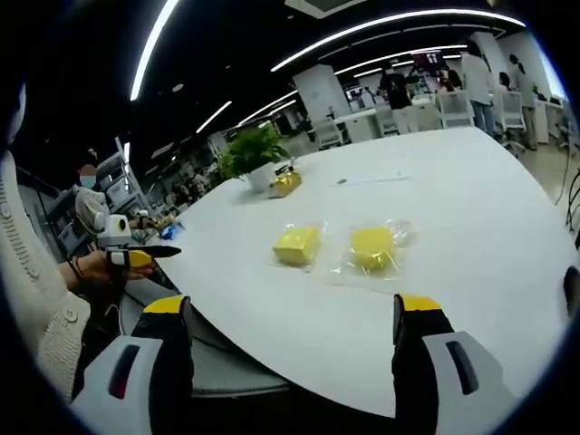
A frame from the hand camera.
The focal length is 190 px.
Q1. Based on this photo, what's the distance between the square yellow silicone block at (297, 245) and the rounder yellow silicone block at (372, 247) (inches)? Just the number.
A1. 6.0

Q2. What's the z-distance of the square yellow silicone block at (297, 245) from the camera (inches)? Just the number.
A2. 15.4

Q3. the camera and the spot at pixel (409, 116) more than 180 inches apart? Answer yes or no.
A3. no

Q4. If I'm looking through this camera, how far away is the rounder yellow silicone block at (372, 247) (inches)? Just the number.
A4. 11.7

Q5. Farther one, the spot at pixel (210, 159) or the spot at pixel (376, 217)?
A5. spot at pixel (210, 159)

Q6. Please tell me the depth of the spot at pixel (398, 208) as seen from the camera. (Unit: inches) Just the number.
A6. 16.0

Q7. need distance the spot at pixel (256, 160) to the spot at pixel (210, 159)
(Unit: inches) Just the number.
A7. 212.2

